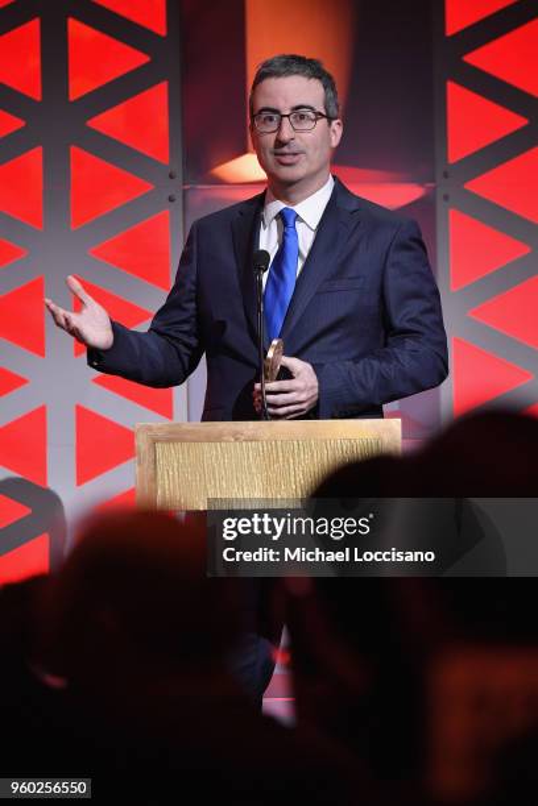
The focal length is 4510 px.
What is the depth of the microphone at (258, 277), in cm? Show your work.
Opposite edges: (260, 249), (260, 418)
Real size parallel to the image plane ≈ 28.9 cm
Size in the image = 418 − 249 = 169 px
Depth = focal length × real size / size in the image = 4510 × 28.9 / 169 = 771.2 cm
